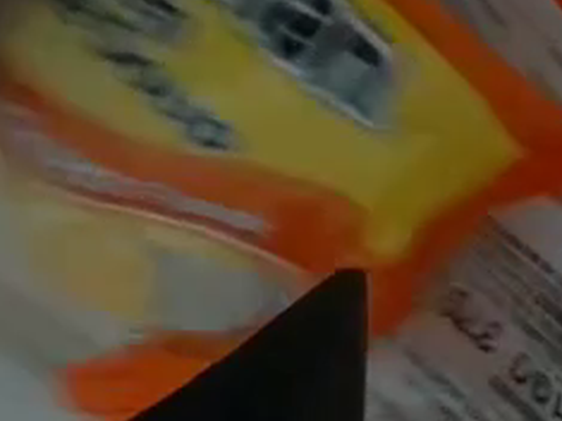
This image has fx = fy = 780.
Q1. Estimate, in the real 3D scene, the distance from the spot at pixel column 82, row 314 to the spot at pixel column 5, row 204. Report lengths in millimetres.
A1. 41 millimeters

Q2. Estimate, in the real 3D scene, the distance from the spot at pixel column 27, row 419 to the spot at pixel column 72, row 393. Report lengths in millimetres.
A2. 18 millimeters

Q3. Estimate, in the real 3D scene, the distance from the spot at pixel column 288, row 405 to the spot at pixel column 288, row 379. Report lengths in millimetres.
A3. 5 millimeters

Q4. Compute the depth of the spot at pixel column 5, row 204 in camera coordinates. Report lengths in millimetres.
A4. 228 millimeters

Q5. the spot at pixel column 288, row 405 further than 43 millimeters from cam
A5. yes

